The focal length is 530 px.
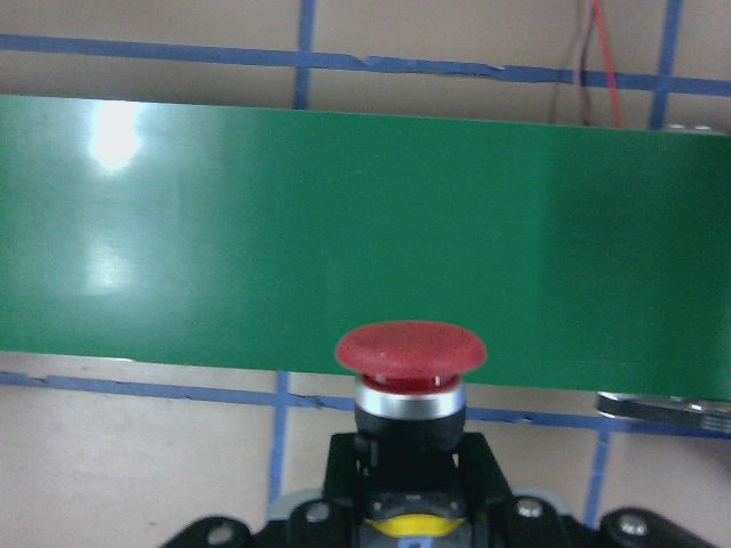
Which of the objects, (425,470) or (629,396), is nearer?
(425,470)

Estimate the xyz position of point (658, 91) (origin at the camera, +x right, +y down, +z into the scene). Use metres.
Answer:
(0.190, -0.120, 0.345)

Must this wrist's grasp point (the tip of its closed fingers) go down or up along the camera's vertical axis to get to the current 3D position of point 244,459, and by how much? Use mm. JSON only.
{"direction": "down", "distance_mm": 80}

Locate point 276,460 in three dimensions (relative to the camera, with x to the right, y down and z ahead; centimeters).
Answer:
(-6.7, 13.9, 39.7)

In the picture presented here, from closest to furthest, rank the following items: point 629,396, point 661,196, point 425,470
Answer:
point 425,470 < point 661,196 < point 629,396

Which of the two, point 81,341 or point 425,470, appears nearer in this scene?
point 425,470

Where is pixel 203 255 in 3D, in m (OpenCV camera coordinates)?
(-0.093, -0.012, 0.304)

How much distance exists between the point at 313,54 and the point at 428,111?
8.4cm

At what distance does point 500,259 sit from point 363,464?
18.3 cm

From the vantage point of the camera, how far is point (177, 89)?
0.354m

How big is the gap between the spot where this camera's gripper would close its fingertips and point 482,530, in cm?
4.2

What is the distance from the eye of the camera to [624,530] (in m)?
0.102

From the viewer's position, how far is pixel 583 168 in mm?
288

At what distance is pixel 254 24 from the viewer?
0.345 metres

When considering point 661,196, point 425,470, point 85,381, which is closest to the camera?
point 425,470

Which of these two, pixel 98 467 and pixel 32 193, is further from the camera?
pixel 98 467

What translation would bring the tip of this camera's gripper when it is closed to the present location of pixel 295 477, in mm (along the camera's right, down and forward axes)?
(-66, 95, 239)

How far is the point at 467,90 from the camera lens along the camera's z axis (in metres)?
0.348

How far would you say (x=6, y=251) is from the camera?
1.007ft

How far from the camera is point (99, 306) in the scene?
12.16 inches

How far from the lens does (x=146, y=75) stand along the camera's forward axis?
35.2cm

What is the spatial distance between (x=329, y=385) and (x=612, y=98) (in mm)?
274

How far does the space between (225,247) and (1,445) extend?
26.5 cm

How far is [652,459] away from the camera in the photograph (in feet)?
1.275

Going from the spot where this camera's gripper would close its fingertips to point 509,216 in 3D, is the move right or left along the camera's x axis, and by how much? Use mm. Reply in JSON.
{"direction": "right", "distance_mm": 67}

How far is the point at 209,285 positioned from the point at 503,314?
0.169 m

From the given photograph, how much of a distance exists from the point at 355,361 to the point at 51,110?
25.3cm
